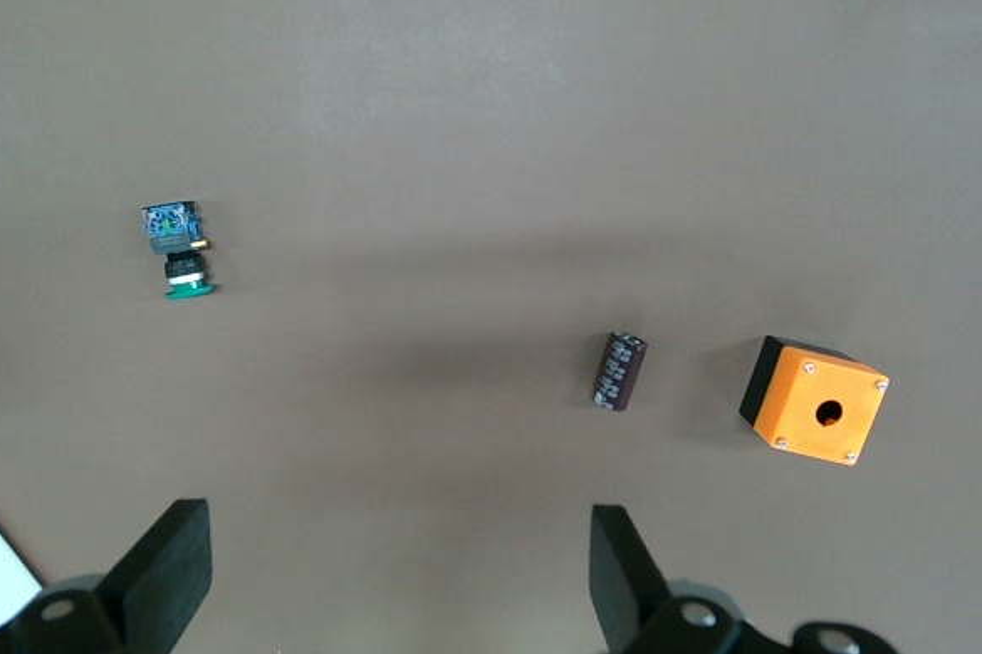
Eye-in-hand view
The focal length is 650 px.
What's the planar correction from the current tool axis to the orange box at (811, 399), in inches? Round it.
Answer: right by 12 in; down by 3 in
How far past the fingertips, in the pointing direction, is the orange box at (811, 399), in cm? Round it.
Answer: 33 cm
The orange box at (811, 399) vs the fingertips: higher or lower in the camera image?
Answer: higher
